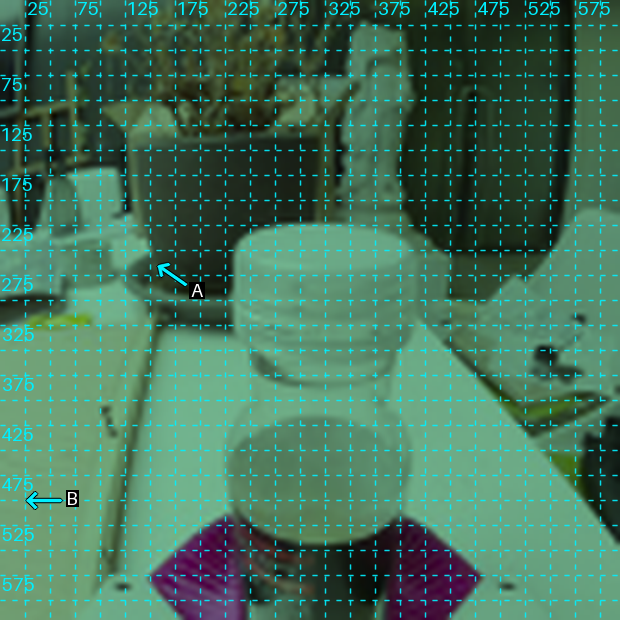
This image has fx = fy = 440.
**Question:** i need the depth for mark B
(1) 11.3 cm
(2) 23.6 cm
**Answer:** 2

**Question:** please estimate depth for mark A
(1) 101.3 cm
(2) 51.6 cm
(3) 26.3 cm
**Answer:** 2

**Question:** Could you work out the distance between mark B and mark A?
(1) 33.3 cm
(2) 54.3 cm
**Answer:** 1

